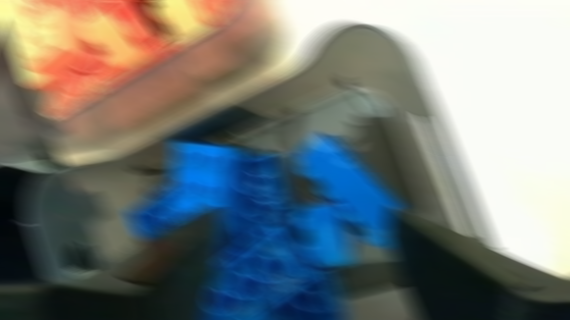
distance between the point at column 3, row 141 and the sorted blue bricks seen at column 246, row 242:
16 centimetres.
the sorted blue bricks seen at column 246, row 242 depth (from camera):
19 centimetres.
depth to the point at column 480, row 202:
19 centimetres.
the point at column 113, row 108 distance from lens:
17 centimetres.
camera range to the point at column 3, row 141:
20 centimetres.
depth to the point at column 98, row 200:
26 centimetres.
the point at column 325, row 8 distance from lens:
20 centimetres.
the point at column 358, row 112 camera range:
20 centimetres.
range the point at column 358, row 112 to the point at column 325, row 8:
7 centimetres.
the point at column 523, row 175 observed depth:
18 centimetres.
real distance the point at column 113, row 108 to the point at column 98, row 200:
12 centimetres.
